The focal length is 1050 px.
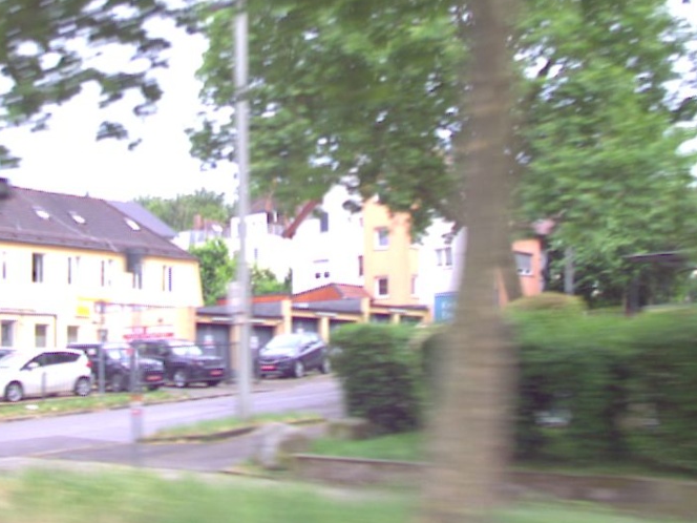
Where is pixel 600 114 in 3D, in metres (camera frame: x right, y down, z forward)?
(5.34, -3.02, 23.67)

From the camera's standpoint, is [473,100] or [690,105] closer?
[473,100]

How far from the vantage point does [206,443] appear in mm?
17589

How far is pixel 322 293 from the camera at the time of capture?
5863cm

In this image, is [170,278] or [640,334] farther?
[170,278]

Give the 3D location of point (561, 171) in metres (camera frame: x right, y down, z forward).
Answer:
(4.23, -1.75, 22.17)

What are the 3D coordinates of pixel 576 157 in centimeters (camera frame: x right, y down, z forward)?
(461, -207, 2256)

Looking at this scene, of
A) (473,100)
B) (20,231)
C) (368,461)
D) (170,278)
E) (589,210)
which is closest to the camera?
(473,100)

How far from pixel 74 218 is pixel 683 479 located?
49173mm

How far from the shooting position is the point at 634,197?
22143 millimetres

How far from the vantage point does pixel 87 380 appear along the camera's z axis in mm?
31969

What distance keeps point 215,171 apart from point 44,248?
26.9m

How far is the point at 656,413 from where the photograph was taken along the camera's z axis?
39.4ft

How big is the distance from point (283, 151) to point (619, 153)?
7199mm

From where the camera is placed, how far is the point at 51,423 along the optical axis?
25.5 metres

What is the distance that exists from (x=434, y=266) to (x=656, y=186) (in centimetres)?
3807

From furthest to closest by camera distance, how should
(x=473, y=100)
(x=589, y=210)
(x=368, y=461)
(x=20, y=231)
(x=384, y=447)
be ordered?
(x=20, y=231) → (x=589, y=210) → (x=384, y=447) → (x=368, y=461) → (x=473, y=100)

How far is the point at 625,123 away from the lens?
24287 millimetres

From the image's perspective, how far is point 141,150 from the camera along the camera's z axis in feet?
34.5

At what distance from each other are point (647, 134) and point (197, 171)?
11.1m

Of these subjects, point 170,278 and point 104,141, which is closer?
point 104,141

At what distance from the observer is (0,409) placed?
2781cm

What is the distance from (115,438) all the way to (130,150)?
449 inches
